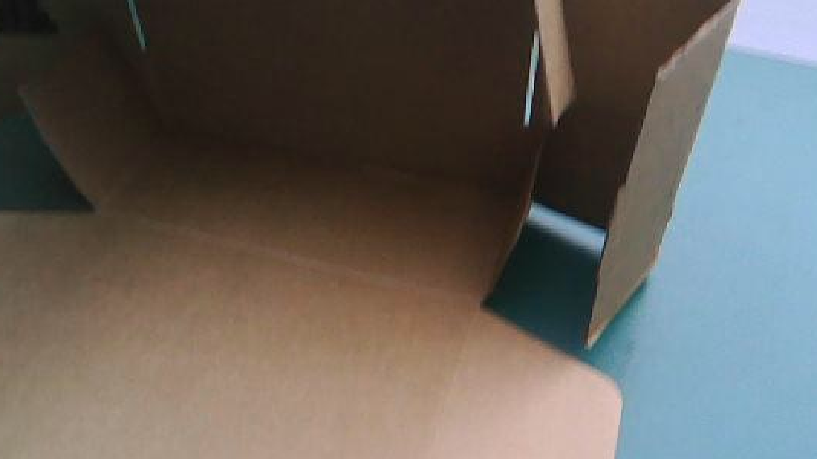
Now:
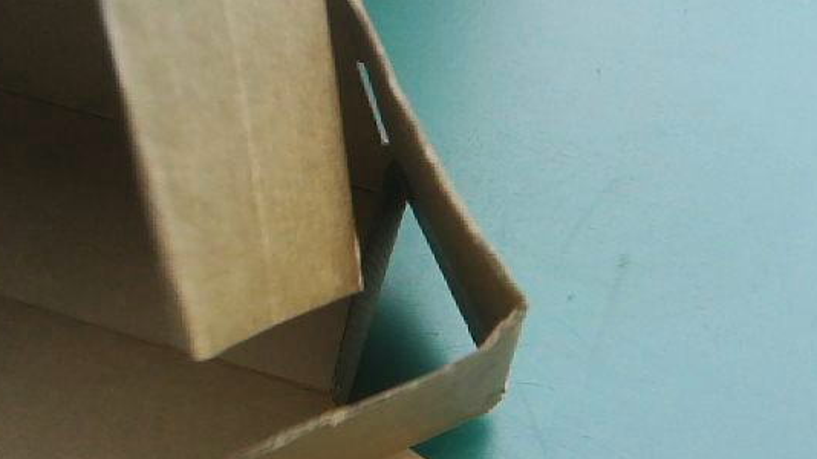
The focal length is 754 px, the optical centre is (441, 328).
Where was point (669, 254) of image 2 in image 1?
[667, 340]
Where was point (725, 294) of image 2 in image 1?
[716, 374]
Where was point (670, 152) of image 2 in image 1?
[668, 257]
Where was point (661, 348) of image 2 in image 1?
[662, 416]
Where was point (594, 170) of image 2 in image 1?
hidden
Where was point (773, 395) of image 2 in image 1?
[758, 458]
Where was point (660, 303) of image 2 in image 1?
[660, 379]
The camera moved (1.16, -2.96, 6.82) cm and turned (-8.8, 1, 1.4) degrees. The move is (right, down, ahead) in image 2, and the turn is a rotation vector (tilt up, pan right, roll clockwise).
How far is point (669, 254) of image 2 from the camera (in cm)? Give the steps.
Match in image 1: (667, 340)
Lens distortion: small
With the camera's turn undone = (667, 340) rotated by (8.8, -1, -1.4) degrees = (654, 218)
Parallax in y = 218 - 254 = -36 px
Pixels from centre = 218 - 328 = -110 px
Depth = (focal length * move down - pixels from centre * move ahead) / parallax = (754 * (-2.96) - (-110) * 6.82) / (-36) = (-2231.84 - (-750.2)) / (-36) = -1481.64 / (-36) = 41.2 cm
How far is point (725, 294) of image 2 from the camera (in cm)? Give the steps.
Match in image 1: (716, 374)
Lens distortion: small
With the camera's turn undone = (716, 374) rotated by (8.8, -1, -1.4) degrees = (702, 251)
Parallax in y = 251 - 294 = -43 px
Pixels from centre = 251 - 328 = -77 px
Depth = (focal length * move down - pixels from centre * move ahead) / parallax = (754 * (-2.96) - (-77) * 6.82) / (-43) = (-2231.84 - (-525.14)) / (-43) = -1706.7 / (-43) = 39.7 cm
